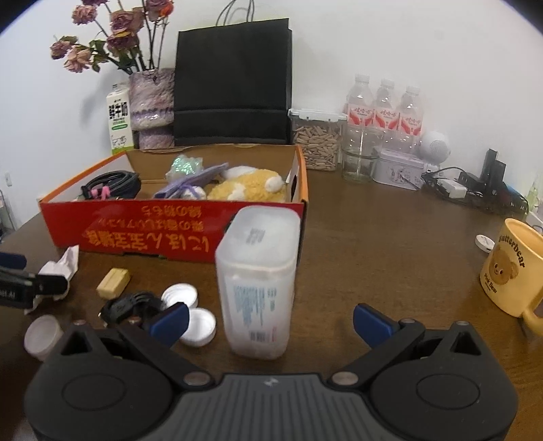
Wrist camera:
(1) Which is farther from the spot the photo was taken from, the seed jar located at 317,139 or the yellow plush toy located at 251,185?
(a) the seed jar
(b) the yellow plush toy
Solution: (a) the seed jar
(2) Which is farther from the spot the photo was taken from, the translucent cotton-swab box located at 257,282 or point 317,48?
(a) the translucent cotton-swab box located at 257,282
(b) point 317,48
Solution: (b) point 317,48
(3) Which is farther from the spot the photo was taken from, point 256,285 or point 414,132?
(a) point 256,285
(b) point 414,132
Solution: (b) point 414,132
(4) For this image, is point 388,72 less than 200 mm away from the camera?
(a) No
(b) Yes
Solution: (a) No
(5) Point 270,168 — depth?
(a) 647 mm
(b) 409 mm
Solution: (b) 409 mm
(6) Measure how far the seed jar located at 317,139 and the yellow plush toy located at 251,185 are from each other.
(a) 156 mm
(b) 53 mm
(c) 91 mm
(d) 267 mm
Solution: (d) 267 mm
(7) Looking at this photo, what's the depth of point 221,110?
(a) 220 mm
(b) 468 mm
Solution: (b) 468 mm
